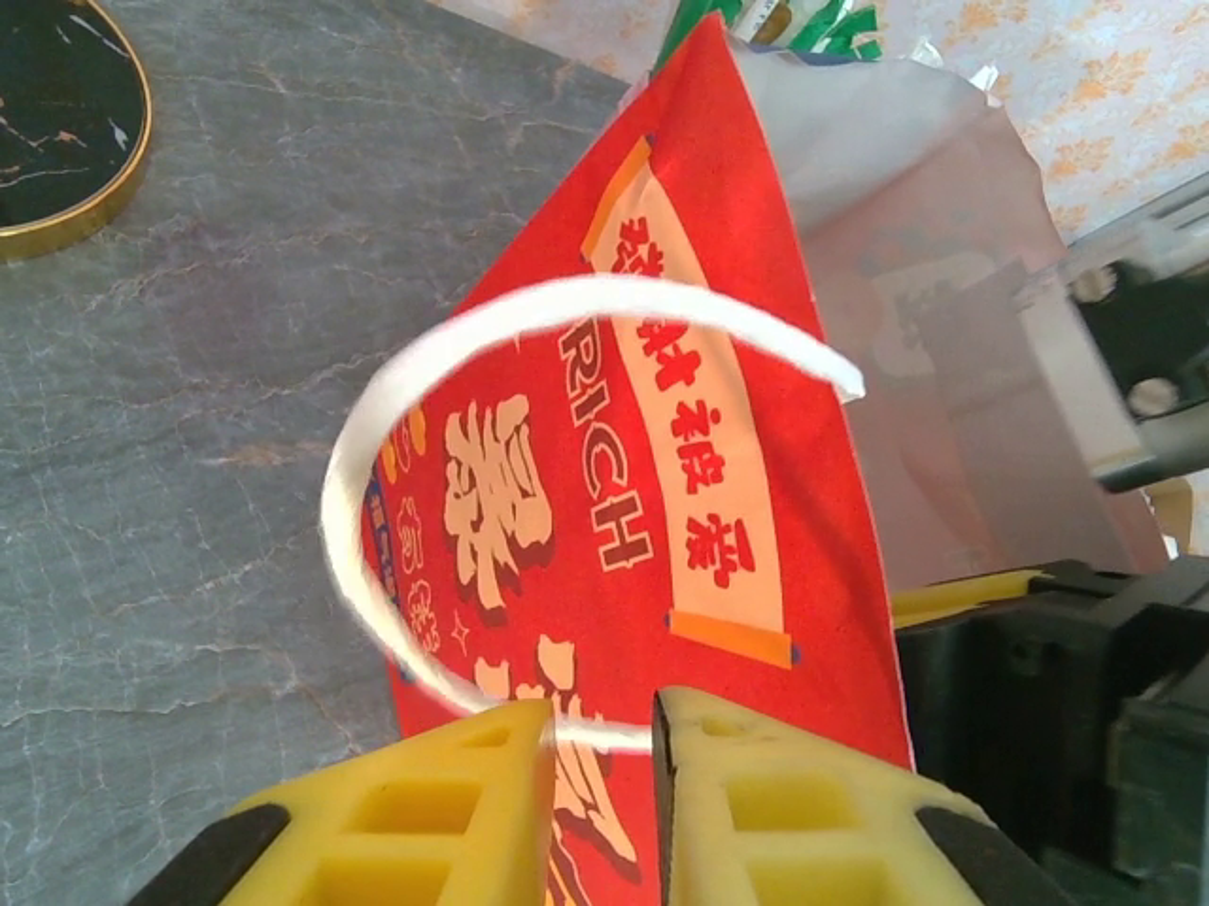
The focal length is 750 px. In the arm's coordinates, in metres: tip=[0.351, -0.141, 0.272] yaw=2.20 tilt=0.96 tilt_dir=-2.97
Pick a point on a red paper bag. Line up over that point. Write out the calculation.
Red paper bag: at (618, 510)
Spot straight below the gripper: (271, 741)
Offset right in the image ~ 0.034 m
Offset up in the image ~ 0.047 m
Image right, in the arm's axes = (cos(yaw), sin(yaw)) = (cos(2.20), sin(2.20)) = (-0.589, 0.808)
Image up, in the arm's axes = (-sin(yaw), cos(yaw)) = (-0.808, -0.589)
Move = offset right * image right + offset up * image up = 0.034 * (-0.589, 0.808) + 0.047 * (-0.808, -0.589) = (-0.058, 0.000) m
New position = tip + move = (0.351, -0.141) + (-0.058, 0.000) = (0.293, -0.141) m
Length of the move = sqrt((-0.058)**2 + 0.000**2) = 0.058 m
Lined up before moving (within 0.02 m)? 0.058 >= 0.02, so no
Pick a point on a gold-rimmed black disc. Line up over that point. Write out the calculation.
Gold-rimmed black disc: at (72, 80)
Spot straight below the gripper: (271, 741)
Offset right in the image ~ -0.124 m
Offset up in the image ~ 0.268 m
Image right, in the arm's axes = (cos(yaw), sin(yaw)) = (cos(2.20), sin(2.20)) = (-0.589, 0.808)
Image up, in the arm's axes = (-sin(yaw), cos(yaw)) = (-0.808, -0.589)
Move = offset right * image right + offset up * image up = -0.124 * (-0.589, 0.808) + 0.268 * (-0.808, -0.589) = (-0.144, -0.258) m
New position = tip + move = (0.351, -0.141) + (-0.144, -0.258) = (0.207, -0.399) m
Length of the move = sqrt((-0.144)**2 + (-0.258)**2) = 0.295 m
Lined up before moving (within 0.02 m)? 0.295 >= 0.02, so no
